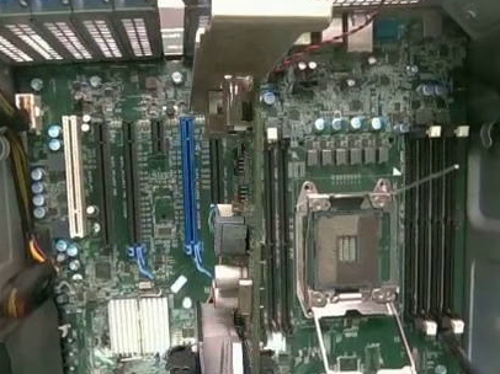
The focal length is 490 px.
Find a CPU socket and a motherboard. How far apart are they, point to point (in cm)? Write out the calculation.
CPU socket: pixel (346, 230), depth ≈ 35.7 cm
Motherboard: pixel (357, 164), depth ≈ 35.4 cm
Gap across the image ≈ 4.9 cm
Depth gap = 35.7 - 35.4 = 0.3 cm
Straight-line distance = √(gap across the image² + depth gap²) = √(4.9² + 0.3²) = 4.9 cm
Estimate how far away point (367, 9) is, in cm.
31.1
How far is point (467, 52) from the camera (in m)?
0.35
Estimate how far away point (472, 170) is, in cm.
35.3
